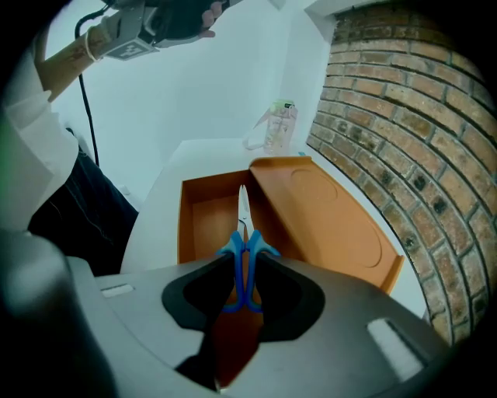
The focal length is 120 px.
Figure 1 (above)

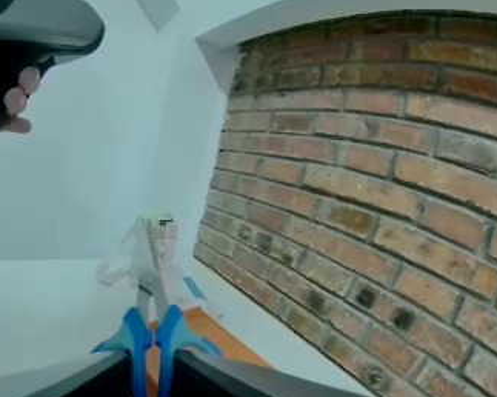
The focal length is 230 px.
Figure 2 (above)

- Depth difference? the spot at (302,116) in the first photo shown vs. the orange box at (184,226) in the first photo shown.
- 342 mm
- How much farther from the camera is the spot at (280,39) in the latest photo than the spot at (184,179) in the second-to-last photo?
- 356 mm
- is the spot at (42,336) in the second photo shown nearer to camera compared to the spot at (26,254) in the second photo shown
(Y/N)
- Y
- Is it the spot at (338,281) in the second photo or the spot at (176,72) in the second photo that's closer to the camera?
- the spot at (338,281) in the second photo
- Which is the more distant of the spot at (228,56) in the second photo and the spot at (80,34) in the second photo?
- the spot at (228,56) in the second photo
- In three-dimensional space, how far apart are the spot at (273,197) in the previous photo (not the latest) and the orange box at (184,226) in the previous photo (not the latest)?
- 118 mm
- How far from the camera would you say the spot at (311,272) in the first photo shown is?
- 59 mm
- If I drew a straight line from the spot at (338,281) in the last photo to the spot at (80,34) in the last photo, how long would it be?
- 522 mm
